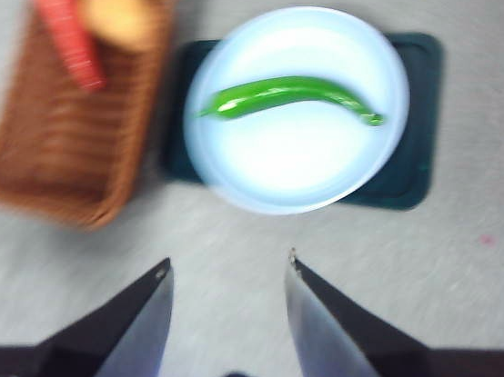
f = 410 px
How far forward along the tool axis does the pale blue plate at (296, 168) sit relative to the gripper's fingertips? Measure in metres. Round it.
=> 0.26m
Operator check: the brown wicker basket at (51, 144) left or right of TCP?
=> left
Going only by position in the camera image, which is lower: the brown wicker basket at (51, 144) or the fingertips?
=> the fingertips
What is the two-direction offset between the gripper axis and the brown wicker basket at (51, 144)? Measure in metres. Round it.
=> left 0.21m and down 0.06m
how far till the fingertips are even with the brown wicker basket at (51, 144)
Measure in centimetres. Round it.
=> 38cm
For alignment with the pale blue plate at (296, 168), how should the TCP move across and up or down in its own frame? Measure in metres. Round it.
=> right 0.06m and down 0.05m
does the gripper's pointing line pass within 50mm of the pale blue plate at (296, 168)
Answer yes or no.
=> no
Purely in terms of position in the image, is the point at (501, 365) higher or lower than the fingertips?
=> lower
